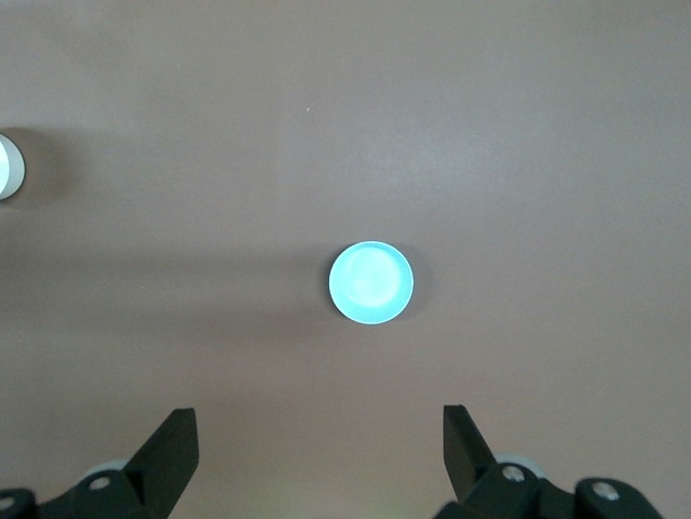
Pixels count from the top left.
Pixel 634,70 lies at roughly 0.581 m from the camera.
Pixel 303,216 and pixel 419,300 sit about 0.217 m from each other.
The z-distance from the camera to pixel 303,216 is 0.626 m.
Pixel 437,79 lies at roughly 0.589 m from the camera.
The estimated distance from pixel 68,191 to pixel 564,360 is 0.807 m.
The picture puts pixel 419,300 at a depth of 0.643 m.
